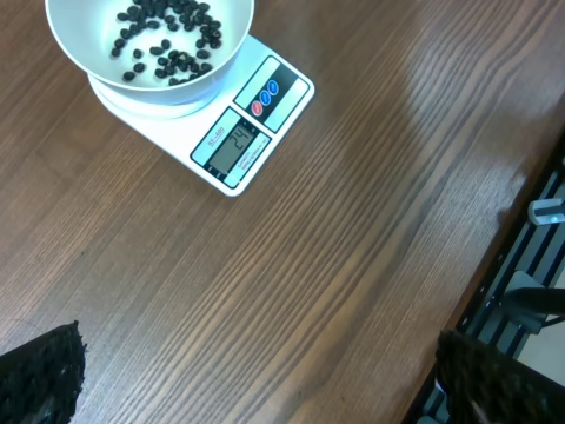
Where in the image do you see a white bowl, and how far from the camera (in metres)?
(148, 58), 0.364 metres

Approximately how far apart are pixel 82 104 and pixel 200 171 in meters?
0.146

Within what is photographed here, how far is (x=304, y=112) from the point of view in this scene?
1.364 feet

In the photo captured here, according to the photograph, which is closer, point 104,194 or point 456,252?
point 104,194

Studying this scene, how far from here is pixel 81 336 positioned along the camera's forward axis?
0.349m

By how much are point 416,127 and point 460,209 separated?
0.102m

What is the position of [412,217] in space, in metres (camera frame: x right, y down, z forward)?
(0.139, 0.006, 0.413)

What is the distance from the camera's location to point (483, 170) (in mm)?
434

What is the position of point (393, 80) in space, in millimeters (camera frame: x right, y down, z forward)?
(126, -149, 437)

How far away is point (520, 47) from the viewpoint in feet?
1.536

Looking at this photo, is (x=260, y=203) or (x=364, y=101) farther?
(x=364, y=101)

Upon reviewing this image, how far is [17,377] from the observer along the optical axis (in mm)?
70

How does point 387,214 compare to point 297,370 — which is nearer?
point 297,370

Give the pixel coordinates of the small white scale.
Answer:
(245, 130)

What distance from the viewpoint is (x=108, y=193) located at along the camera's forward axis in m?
0.374

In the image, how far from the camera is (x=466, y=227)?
1.377ft

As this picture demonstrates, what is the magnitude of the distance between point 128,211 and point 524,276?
40.3cm

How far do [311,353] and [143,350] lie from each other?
0.161 m

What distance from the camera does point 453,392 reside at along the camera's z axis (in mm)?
95
